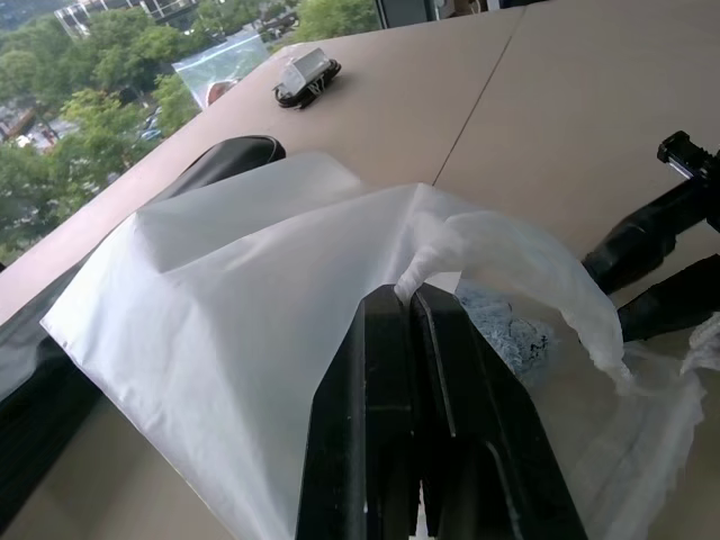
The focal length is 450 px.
- If I drew a straight line from the surface at (500, 413) to the surface at (19, 503), how long would it be?
1. 15.4 centimetres
2. 27.2 centimetres
- 2
- Estimate how far from the lens the surface at (318, 417) is.
1. 10.8 centimetres
2. 18.7 centimetres
3. 6.3 centimetres
- 3
- What's the depth to the surface at (19, 503)?
1. 96.0 centimetres
2. 197.6 centimetres
3. 46.6 centimetres
4. 22.7 centimetres
- 4
